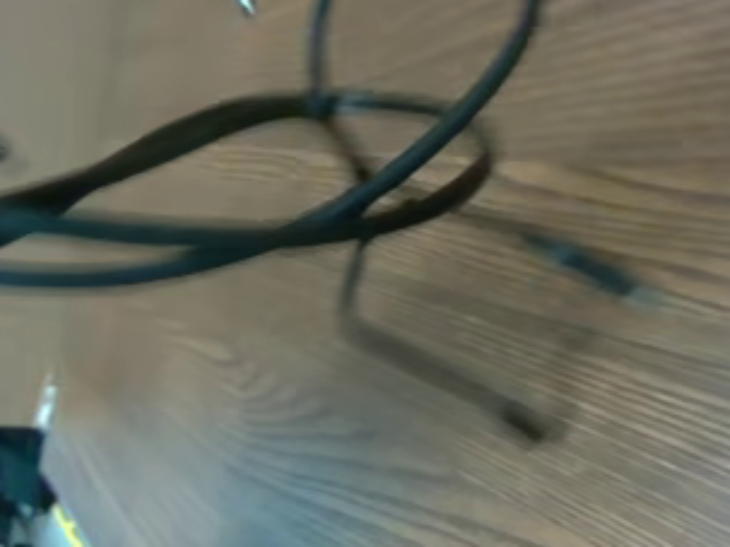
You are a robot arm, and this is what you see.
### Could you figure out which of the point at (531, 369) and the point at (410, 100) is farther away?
the point at (410, 100)

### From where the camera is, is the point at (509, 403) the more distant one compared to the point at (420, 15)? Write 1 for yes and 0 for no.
0

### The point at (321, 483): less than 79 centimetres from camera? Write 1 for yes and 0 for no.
1

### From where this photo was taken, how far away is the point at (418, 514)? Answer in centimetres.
about 41.4 centimetres

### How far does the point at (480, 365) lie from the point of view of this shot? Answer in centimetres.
about 39.6 centimetres

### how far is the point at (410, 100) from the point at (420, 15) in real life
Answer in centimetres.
about 5.3 centimetres

